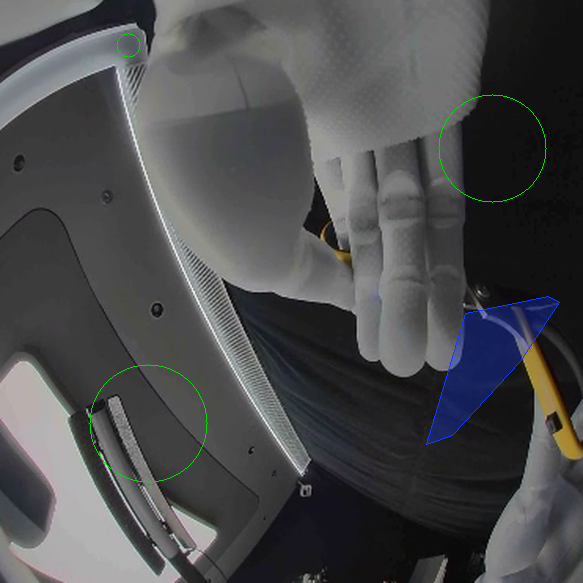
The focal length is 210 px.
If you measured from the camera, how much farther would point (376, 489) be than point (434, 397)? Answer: 847 millimeters
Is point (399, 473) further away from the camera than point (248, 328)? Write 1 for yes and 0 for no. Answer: 0
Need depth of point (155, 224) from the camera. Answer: 1172 millimeters
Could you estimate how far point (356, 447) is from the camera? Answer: 1300 millimeters
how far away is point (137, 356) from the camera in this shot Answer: 1163 millimeters
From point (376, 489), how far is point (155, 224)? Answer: 2367 millimeters
